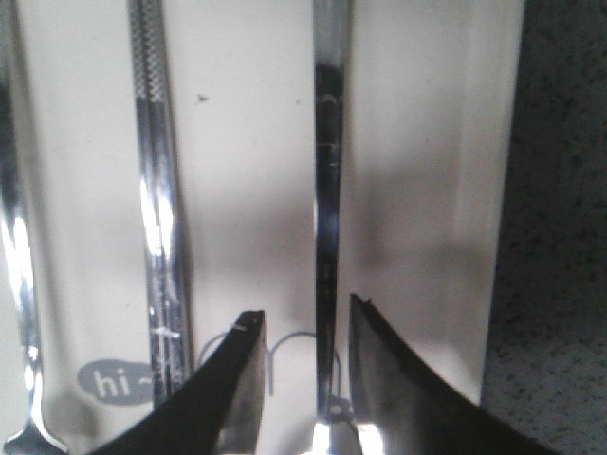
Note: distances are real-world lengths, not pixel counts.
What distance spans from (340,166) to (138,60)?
0.063 m

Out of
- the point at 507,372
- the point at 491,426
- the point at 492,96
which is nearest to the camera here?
the point at 491,426

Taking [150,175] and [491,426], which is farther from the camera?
[150,175]

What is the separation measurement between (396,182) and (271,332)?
0.061 m

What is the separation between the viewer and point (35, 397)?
0.158 metres

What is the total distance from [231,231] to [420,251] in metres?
0.056

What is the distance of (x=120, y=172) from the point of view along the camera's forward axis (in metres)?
0.140

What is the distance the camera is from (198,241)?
0.471 feet

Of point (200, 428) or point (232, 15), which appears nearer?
point (200, 428)

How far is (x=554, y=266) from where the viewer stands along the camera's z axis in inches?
5.30

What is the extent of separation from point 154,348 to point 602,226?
0.459ft

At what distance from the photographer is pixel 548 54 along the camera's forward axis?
0.394 feet

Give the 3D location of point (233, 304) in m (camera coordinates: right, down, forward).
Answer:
(-0.021, 0.028, 0.148)

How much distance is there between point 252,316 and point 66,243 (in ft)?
0.247

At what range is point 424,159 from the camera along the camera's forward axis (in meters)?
0.129

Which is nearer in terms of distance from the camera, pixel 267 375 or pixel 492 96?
pixel 492 96

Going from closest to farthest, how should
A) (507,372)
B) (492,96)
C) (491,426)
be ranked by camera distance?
(491,426) → (492,96) → (507,372)

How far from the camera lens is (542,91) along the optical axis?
0.123 metres

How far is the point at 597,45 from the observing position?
0.118 m

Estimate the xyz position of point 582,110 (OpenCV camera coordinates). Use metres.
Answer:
(0.074, -0.028, 0.123)

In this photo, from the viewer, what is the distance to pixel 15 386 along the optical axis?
6.40 inches

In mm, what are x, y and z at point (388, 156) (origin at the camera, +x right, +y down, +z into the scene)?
(25, -17, 130)

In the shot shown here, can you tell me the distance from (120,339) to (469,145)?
0.124 m
